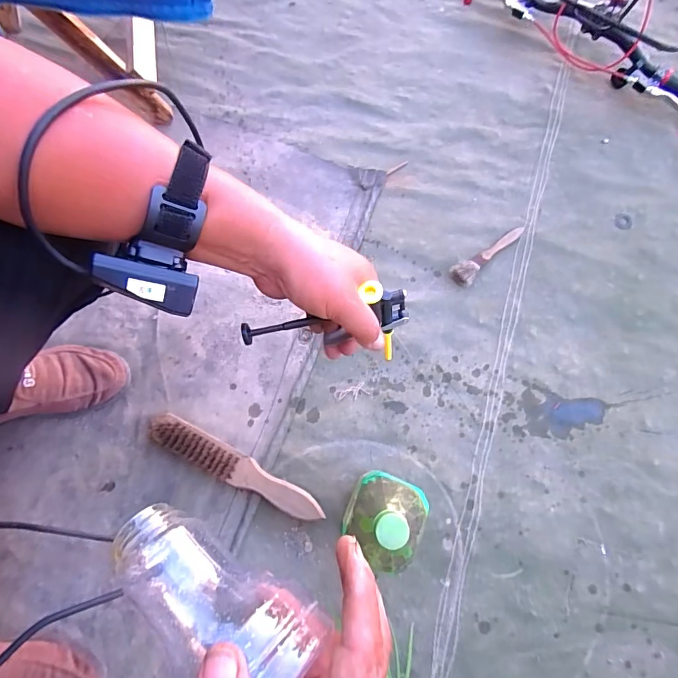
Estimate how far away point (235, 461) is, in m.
0.56
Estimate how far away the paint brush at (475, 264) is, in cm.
70.0
